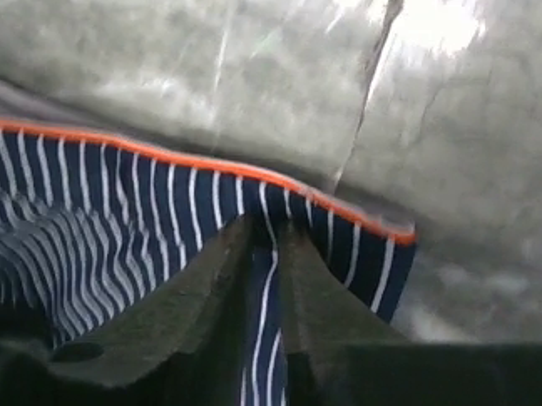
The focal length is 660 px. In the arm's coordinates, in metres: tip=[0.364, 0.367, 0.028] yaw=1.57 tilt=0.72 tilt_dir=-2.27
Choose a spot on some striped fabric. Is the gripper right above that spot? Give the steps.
Striped fabric: at (67, 219)
Spot straight below the gripper: (266, 229)
Offset right in the image ≈ -0.075 m
Offset up in the image ≈ -0.023 m
Image right, in the arm's axes = (cos(yaw), sin(yaw)) = (cos(1.57), sin(1.57)) = (0.001, 1.000)
Image up, in the arm's axes = (-sin(yaw), cos(yaw)) = (-1.000, 0.001)
Move = offset right × image right + offset up × image up = -0.075 × (0.001, 1.000) + (-0.023) × (-1.000, 0.001) = (0.023, -0.075) m
New position = tip + move = (0.364, 0.367) + (0.023, -0.075) = (0.387, 0.292) m
Distance to move = √(0.023² + (-0.075)²) = 0.078 m
Lined up (within 0.02 m)? 0.078 ≥ 0.02, so no
